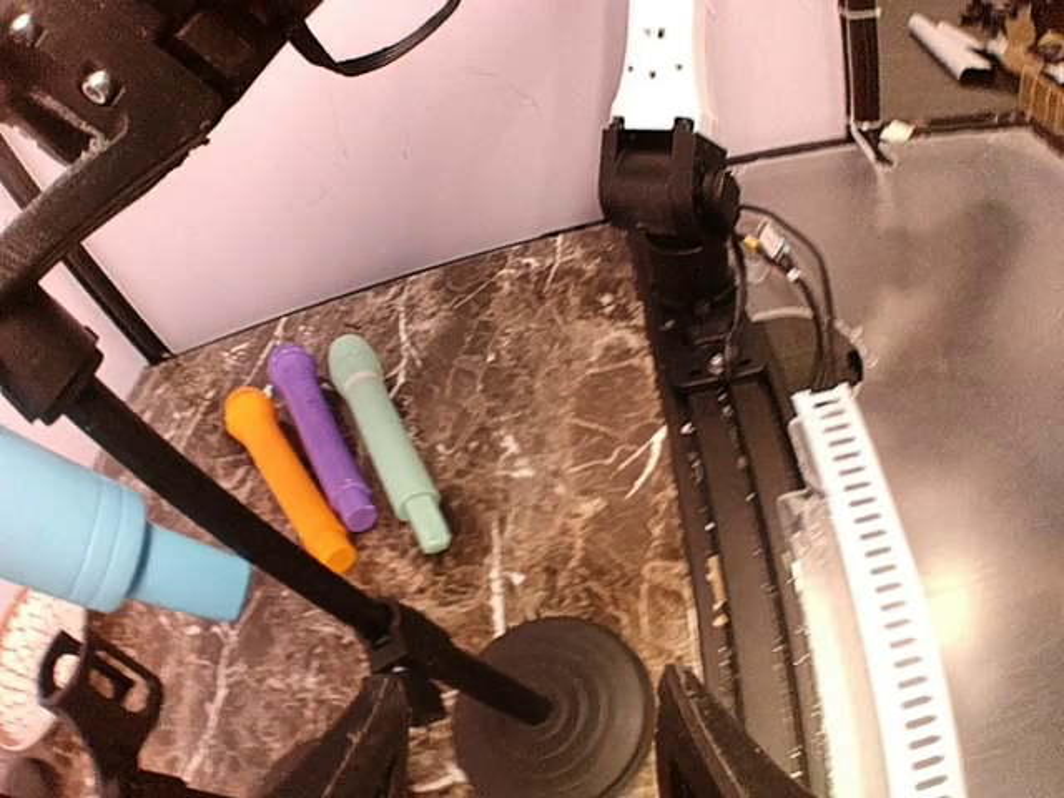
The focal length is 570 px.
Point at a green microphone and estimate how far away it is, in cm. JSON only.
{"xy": [356, 373], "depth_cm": 45.7}
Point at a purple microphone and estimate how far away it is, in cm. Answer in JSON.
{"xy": [293, 369], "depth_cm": 49.3}
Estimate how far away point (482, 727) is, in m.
0.261
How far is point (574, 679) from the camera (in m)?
0.264
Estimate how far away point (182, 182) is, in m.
0.585
